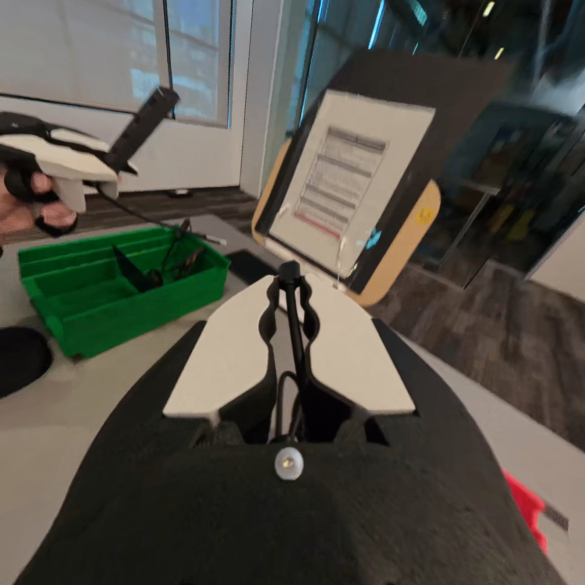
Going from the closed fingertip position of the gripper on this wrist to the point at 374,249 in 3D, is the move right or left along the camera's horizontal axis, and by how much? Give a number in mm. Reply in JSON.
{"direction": "right", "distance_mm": 144}

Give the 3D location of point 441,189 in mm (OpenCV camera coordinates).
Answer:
(2669, -1837, 4383)

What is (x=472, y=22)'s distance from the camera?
3.867 metres

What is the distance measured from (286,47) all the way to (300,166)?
11.348ft

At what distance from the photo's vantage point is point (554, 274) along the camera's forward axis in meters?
2.918

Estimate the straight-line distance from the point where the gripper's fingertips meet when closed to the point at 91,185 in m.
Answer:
0.289

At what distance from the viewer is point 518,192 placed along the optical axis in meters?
3.879

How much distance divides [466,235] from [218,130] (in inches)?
155.81

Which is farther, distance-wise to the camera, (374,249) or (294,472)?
(374,249)

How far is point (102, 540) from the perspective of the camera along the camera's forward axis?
41mm

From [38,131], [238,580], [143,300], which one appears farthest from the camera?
[143,300]

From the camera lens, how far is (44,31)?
1779 millimetres

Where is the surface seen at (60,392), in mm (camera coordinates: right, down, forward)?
(-329, 143, 349)

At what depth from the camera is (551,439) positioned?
450 millimetres

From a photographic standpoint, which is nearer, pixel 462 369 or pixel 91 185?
pixel 91 185

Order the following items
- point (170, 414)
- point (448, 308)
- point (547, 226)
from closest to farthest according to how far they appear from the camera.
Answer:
point (170, 414) → point (448, 308) → point (547, 226)

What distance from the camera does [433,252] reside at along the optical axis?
3.103 metres

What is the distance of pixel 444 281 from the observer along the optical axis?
2546mm

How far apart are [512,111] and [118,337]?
6.174 metres

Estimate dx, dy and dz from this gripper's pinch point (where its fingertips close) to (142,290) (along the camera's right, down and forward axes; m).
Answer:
(-0.307, 0.003, 0.360)

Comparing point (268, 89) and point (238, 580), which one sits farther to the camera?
point (268, 89)

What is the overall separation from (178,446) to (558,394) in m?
2.365

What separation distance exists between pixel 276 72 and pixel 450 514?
12.705 ft

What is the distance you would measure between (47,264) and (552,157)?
18.436ft

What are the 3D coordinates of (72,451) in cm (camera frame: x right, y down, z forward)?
(-26.9, 19.5, 30.1)

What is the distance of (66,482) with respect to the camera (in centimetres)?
27.9

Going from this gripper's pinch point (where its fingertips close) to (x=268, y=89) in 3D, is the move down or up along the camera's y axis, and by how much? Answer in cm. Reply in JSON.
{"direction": "up", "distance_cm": 235.3}
